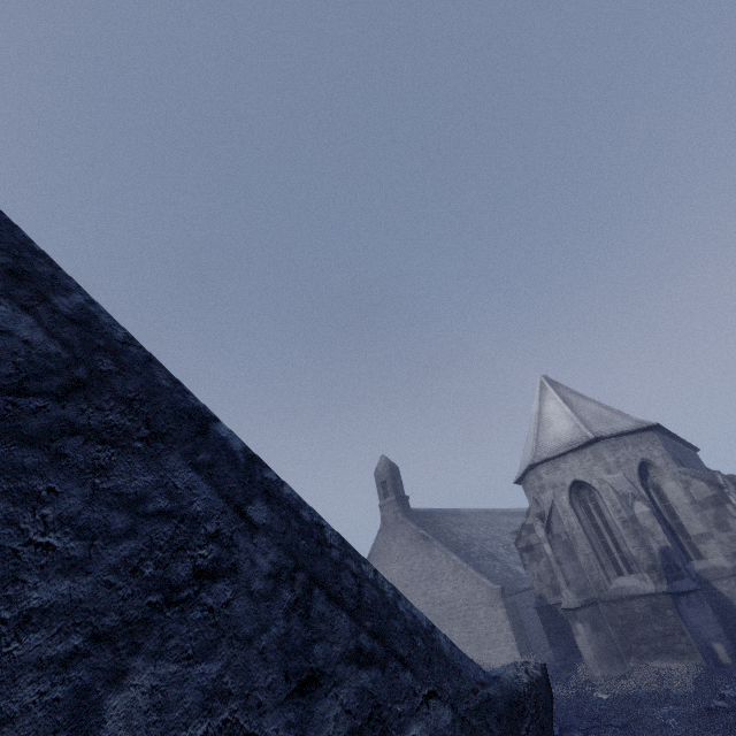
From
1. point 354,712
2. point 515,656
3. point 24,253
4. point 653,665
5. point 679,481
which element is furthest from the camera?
point 515,656

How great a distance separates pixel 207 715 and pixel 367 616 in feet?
2.26

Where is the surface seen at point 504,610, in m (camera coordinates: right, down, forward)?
(6.90, 12.26, 18.64)

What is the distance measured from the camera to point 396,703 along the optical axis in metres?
1.50

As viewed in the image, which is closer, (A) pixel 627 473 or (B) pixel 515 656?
(A) pixel 627 473

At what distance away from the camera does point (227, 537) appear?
144 cm

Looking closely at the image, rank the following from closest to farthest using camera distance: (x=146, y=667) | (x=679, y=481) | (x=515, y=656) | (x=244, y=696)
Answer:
1. (x=146, y=667)
2. (x=244, y=696)
3. (x=679, y=481)
4. (x=515, y=656)

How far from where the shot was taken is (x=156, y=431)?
1488 mm

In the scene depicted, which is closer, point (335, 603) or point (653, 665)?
point (335, 603)

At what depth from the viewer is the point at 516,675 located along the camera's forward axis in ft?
6.66

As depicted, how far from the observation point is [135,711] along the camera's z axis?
1.05 metres

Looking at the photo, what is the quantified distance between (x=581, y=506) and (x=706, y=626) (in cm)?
483

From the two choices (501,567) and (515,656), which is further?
(501,567)

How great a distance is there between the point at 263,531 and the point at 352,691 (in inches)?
27.1

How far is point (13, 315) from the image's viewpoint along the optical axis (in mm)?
1395

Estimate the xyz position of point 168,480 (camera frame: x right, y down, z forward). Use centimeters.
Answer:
(-77, 43, 142)

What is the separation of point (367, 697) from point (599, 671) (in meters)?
15.9

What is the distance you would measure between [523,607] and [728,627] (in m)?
10.4

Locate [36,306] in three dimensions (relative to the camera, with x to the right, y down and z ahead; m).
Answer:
(-1.32, -0.24, 1.46)

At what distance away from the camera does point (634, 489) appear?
13.3m

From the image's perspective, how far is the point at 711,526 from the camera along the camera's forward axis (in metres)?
13.2

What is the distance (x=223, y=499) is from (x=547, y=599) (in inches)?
762

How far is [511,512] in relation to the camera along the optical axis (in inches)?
1449
